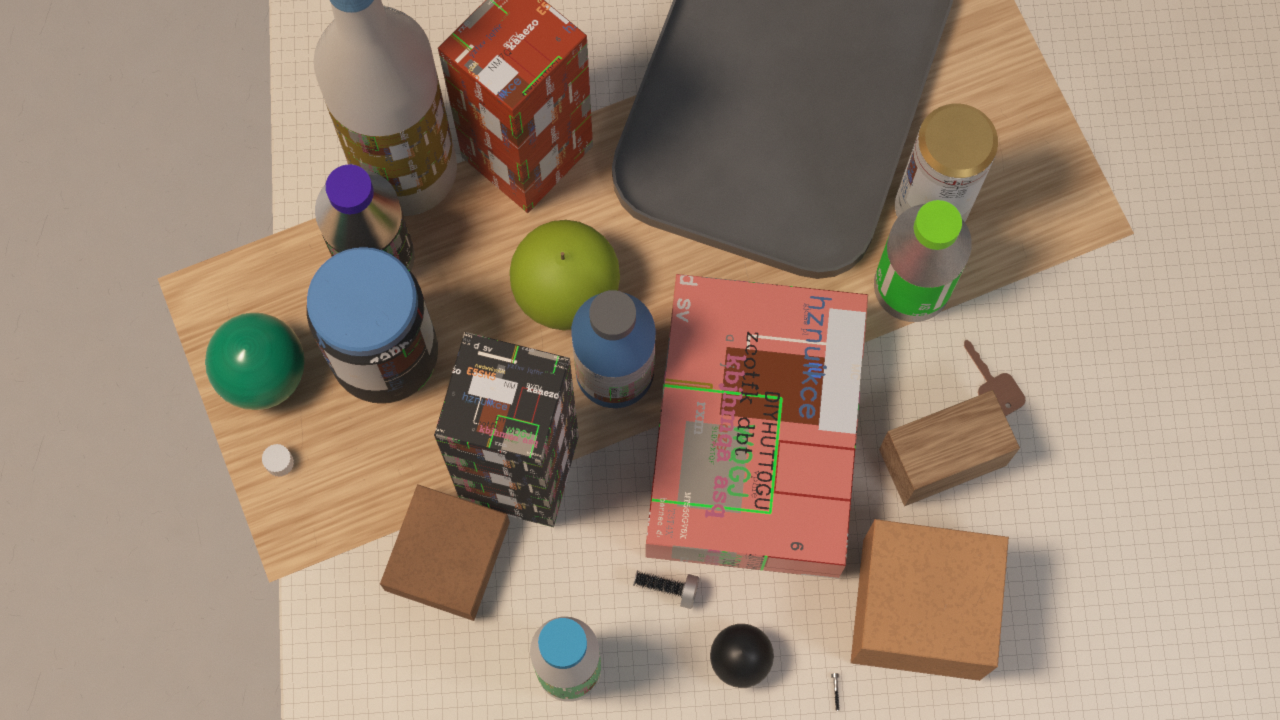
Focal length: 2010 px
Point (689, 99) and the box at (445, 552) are 0.38 m apart.
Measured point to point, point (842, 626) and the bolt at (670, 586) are 0.12 m apart.
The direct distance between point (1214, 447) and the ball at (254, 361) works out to 0.67 m.
